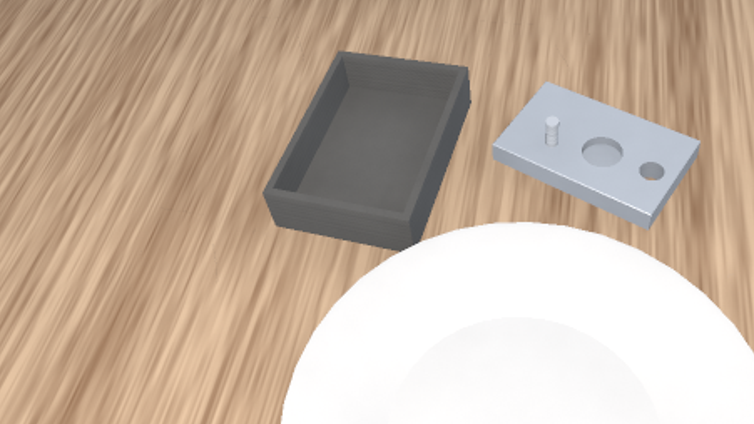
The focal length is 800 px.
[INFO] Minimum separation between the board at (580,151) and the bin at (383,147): 2 centimetres
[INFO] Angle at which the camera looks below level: 52 deg
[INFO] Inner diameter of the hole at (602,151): 2 centimetres
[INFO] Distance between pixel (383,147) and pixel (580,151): 11 centimetres
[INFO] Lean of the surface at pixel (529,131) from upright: 90 deg
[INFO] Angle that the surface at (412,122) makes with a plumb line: 90 deg
